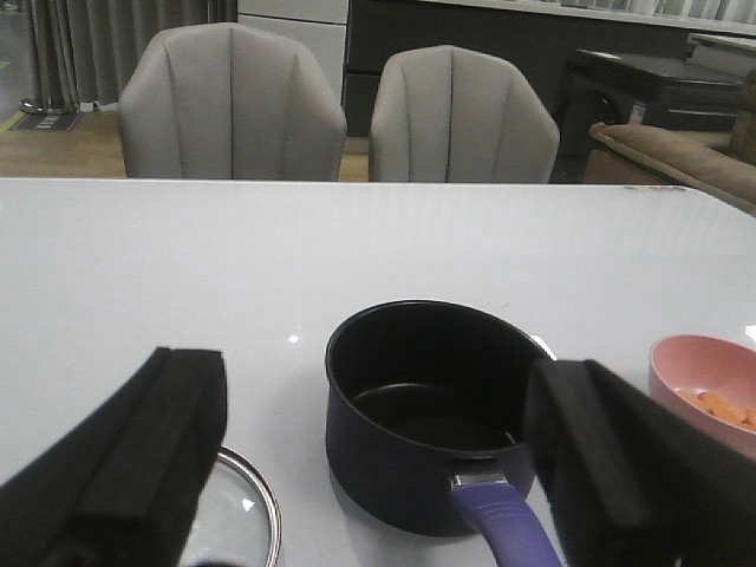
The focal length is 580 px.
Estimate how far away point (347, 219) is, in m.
0.827
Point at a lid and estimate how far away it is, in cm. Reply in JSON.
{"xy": [238, 520], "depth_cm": 38.5}
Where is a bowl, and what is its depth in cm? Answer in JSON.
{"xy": [693, 366], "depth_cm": 53.2}
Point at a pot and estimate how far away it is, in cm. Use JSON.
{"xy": [429, 375], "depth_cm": 50.0}
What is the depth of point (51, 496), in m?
0.070
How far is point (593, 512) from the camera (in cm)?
8.0
